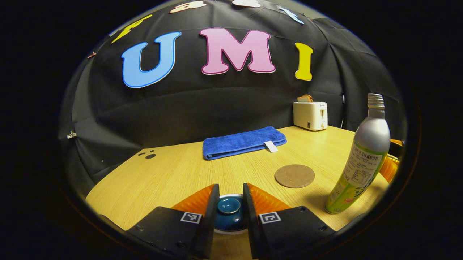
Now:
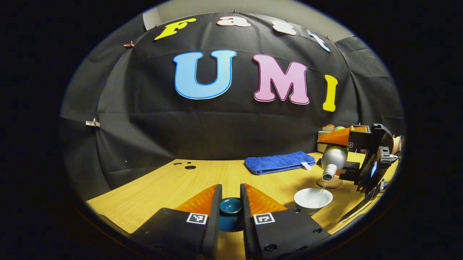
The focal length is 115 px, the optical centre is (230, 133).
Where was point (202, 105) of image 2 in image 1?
[150, 91]
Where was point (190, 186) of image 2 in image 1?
[141, 178]
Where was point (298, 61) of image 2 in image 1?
[260, 30]
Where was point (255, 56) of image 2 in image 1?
[203, 31]
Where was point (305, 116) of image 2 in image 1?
[272, 86]
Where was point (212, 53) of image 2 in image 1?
[156, 39]
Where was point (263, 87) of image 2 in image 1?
[212, 60]
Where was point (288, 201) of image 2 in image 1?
hidden
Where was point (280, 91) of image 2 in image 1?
[234, 61]
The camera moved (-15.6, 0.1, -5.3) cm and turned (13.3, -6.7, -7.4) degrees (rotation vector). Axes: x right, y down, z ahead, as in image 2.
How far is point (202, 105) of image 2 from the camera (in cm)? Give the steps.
Same point in image 1: (150, 91)
Lens distortion: too large to triangulate
Depth ~ 54.7 cm
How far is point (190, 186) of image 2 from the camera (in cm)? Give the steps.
Same point in image 1: (141, 178)
Lens distortion: too large to triangulate
Depth ~ 31.0 cm
